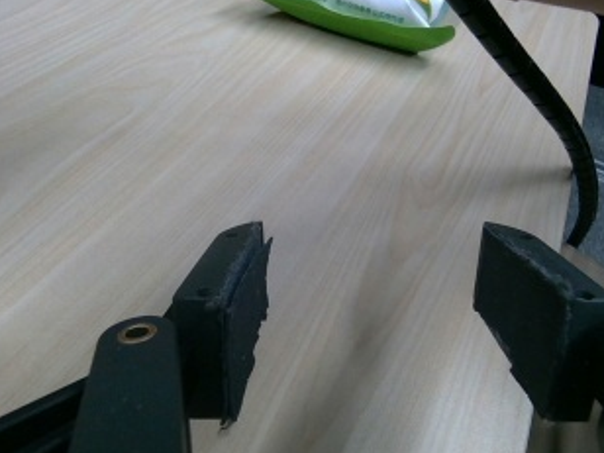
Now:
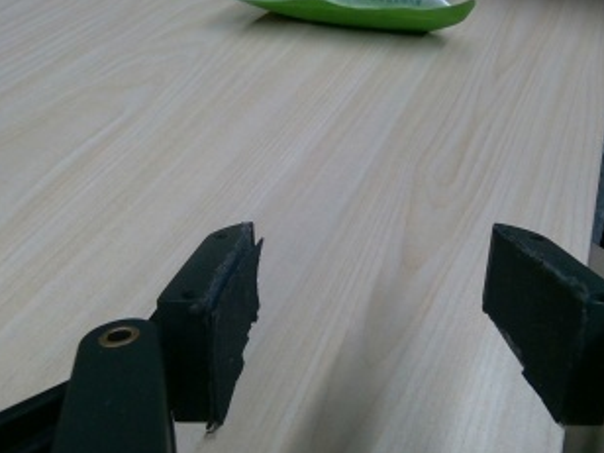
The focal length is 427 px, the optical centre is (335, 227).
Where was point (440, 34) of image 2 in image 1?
[427, 55]
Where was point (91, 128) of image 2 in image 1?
[101, 124]
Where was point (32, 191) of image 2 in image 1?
[45, 179]
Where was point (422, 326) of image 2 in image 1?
[406, 312]
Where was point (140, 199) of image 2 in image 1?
[146, 190]
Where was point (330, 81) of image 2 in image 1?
[326, 91]
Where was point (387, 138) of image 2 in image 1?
[378, 144]
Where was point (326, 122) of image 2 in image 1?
[322, 128]
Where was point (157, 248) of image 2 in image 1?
[163, 235]
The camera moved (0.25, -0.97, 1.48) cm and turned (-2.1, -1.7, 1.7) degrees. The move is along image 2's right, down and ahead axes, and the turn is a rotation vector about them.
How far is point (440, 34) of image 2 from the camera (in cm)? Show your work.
In image 1: (427, 55)
Lens distortion: small
Without the rotation = (427, 55) rotated by (2.1, 1.7, -1.7) degrees = (436, 32)
Disparity in x = 436 - 440 = -4 px, too small to triangulate
Depth ≈ 28.0 cm
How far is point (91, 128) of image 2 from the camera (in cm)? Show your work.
In image 1: (101, 124)
Lens distortion: small
Without the rotation = (101, 124) rotated by (2.1, 1.7, -1.7) degrees = (112, 116)
Disparity in x = 112 - 91 = 21 px
Pixels from centre = 112 - 335 = -223 px
Depth = (focal length · move right - pixels from centre · move ahead) / disparity = (427 · 0.25 - (-223) · 1.48) / 21 = (106.75 - (-330.04)) / 21 = 436.79 / 21 = 20.8 cm
